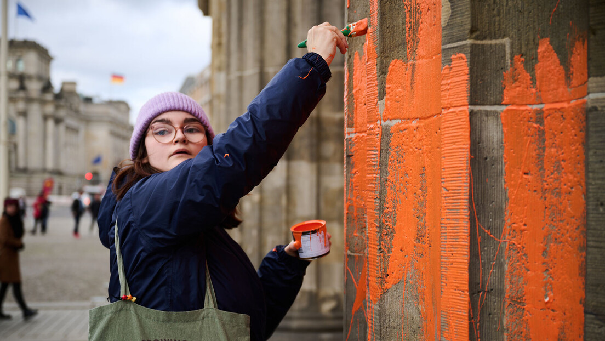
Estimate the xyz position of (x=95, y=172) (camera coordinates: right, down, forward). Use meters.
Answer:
(-32.32, 0.38, 72.31)

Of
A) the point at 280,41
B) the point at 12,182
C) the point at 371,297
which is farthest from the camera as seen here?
the point at 12,182

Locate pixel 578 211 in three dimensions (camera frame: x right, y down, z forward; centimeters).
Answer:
(78, 12, 132)

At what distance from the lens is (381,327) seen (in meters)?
1.63

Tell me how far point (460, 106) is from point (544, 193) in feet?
1.15

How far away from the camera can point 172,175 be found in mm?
1421

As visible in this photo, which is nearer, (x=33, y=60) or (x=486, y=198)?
(x=486, y=198)

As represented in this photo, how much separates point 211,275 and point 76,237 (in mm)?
16523

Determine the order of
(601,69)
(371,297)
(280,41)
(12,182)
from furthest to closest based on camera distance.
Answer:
(12,182)
(280,41)
(371,297)
(601,69)

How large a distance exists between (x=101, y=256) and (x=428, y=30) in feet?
38.1

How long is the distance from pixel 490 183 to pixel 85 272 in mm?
9367

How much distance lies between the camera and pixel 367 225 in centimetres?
174

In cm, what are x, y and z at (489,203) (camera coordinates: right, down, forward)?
(55, 10, 136)

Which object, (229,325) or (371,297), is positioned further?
(371,297)

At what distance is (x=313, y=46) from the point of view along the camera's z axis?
1.55 meters

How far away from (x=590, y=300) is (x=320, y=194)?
10.9ft

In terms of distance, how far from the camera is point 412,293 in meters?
1.55

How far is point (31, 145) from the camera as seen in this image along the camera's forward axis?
55.9m

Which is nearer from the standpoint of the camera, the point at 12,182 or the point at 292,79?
the point at 292,79

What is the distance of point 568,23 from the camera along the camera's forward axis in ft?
4.42

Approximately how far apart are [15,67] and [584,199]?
69.5 metres

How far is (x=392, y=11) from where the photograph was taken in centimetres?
164

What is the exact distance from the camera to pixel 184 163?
1.43 m
